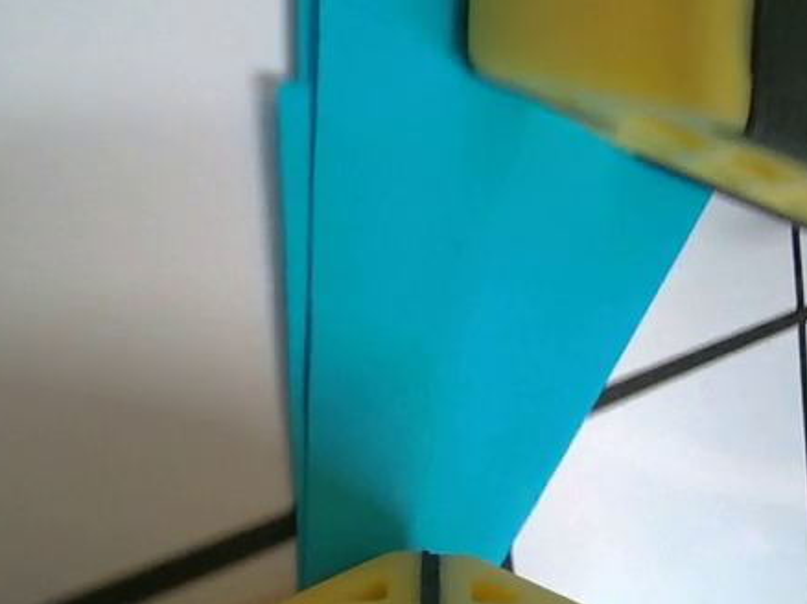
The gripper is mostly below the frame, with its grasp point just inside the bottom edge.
1. Lining up with the paper at 459,345 — what's the left/right and up/down move for the gripper in cm? Count left and down as positive.
(-0.4, -2.6)
2. Tool tip moves 3.5 centimeters along its heading. Still short of the paper at 459,345 afterwards? Answer yes or no.
no
